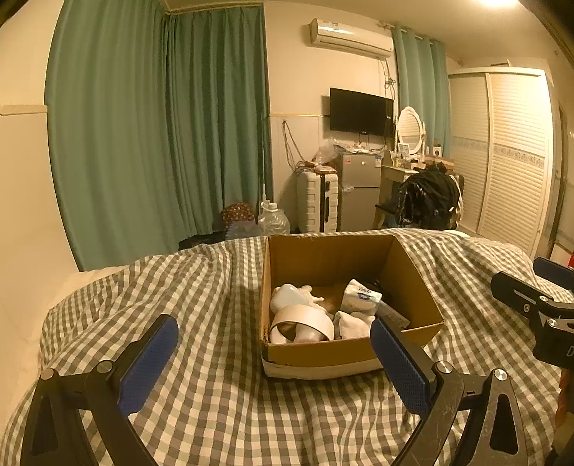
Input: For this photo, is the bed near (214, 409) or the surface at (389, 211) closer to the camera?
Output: The bed near (214, 409) is closer.
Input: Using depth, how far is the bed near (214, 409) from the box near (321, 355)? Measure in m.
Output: roughly 0.13 meters
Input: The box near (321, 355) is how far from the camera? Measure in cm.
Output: The depth is 22 centimeters.
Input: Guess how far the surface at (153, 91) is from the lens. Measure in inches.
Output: About 55 inches.
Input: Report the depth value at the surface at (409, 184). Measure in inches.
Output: Approximately 54 inches.
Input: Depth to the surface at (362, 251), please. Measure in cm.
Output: Looks like 39 centimeters.
